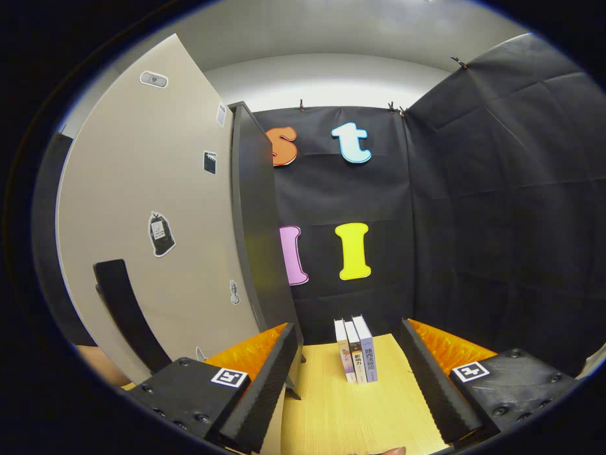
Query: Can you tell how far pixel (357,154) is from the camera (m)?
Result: 0.994 metres.
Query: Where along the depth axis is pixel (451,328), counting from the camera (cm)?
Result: 64.7 centimetres.
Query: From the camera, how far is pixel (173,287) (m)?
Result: 0.208 metres.
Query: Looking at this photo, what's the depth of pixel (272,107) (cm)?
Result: 101.4 centimetres.
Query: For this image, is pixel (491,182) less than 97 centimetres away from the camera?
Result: Yes.
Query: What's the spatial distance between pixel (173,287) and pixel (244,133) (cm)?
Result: 40.1 centimetres.
